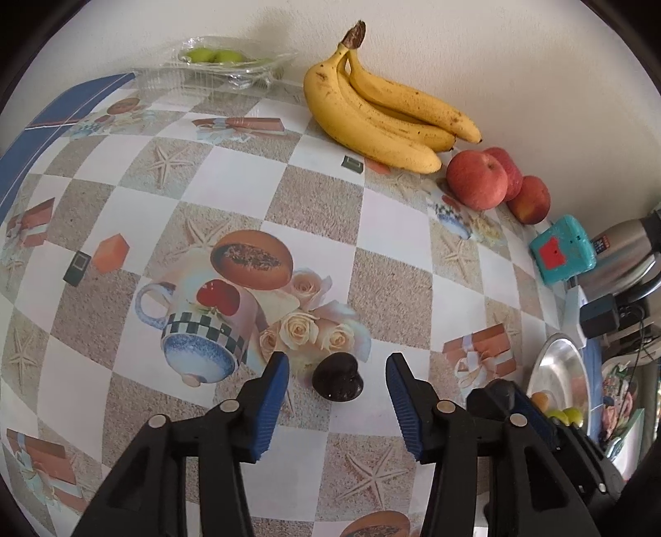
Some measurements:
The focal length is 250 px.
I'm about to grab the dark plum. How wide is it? approximately 2.5 cm
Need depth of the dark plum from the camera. approximately 12.4 cm
